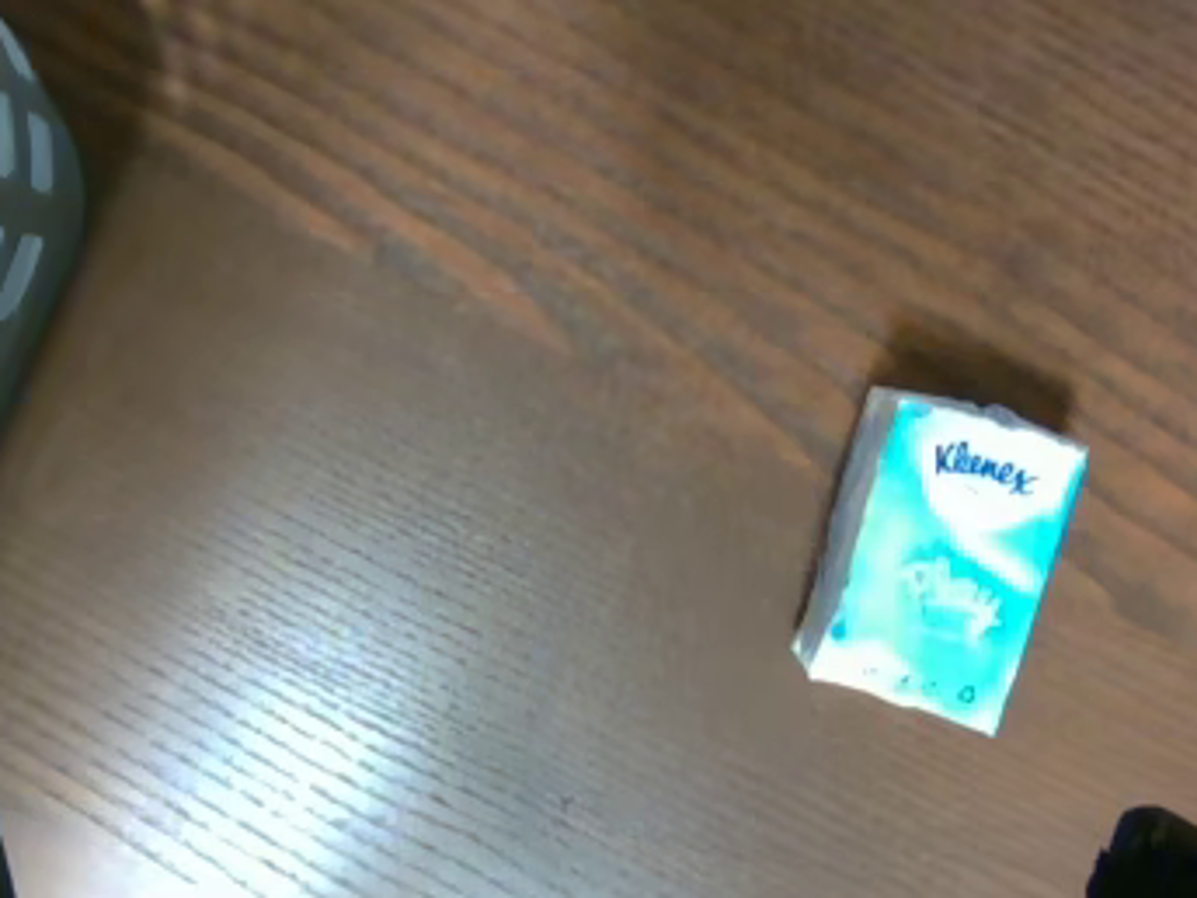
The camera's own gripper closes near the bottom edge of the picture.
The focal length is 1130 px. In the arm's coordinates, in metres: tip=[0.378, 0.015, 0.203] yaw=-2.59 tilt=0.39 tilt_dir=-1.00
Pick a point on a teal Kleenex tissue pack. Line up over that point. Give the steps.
Teal Kleenex tissue pack: at (962, 478)
Going straight down, the gripper lands at: (545, 545)
Offset right in the image ≈ 0.100 m
Offset up in the image ≈ 0.022 m
Image right, in the arm's axes = (cos(yaw), sin(yaw)) = (cos(-2.59), sin(-2.59)) = (-0.852, -0.524)
Image up, in the arm's axes = (-sin(yaw), cos(yaw)) = (0.524, -0.852)
Move = offset right * image right + offset up * image up = 0.100 * (-0.852, -0.524) + 0.022 * (0.524, -0.852) = (-0.074, -0.071) m
Goal = tip + move = (0.378, 0.015) + (-0.074, -0.071) = (0.304, -0.056) m
Distance to move = sqrt((-0.074)^2 + (-0.071)^2) = 0.103 m
Lined up before the move (within 0.02 m)? 0.103 >= 0.02, so no
